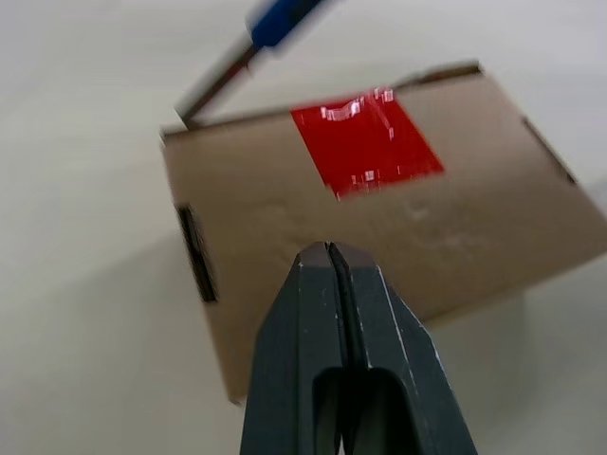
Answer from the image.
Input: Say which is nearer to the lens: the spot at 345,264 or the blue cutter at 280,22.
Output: the spot at 345,264
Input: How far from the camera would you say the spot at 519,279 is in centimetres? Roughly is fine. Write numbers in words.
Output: eleven centimetres
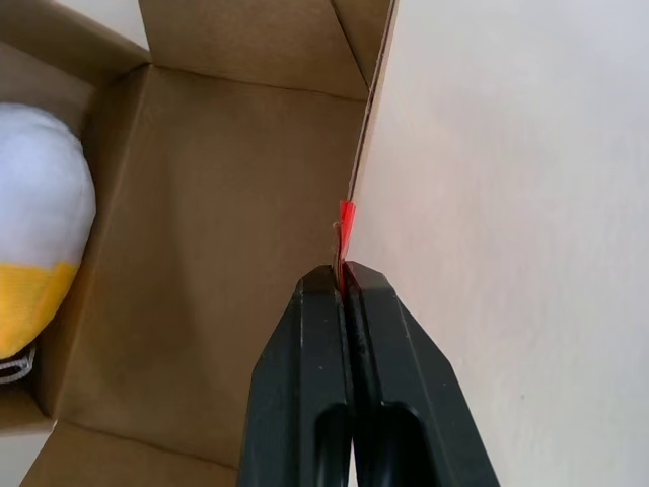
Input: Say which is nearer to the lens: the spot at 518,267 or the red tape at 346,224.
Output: the red tape at 346,224
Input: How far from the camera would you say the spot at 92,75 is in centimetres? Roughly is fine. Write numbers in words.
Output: seventeen centimetres
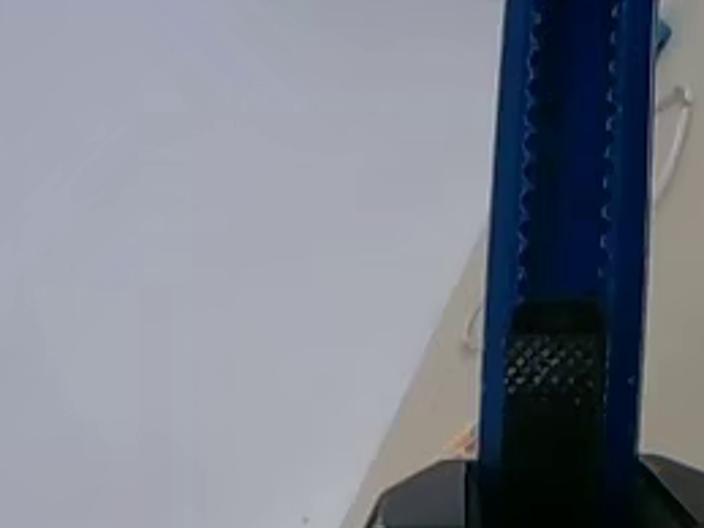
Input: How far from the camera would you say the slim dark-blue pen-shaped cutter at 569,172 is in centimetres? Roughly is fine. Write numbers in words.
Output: nine centimetres
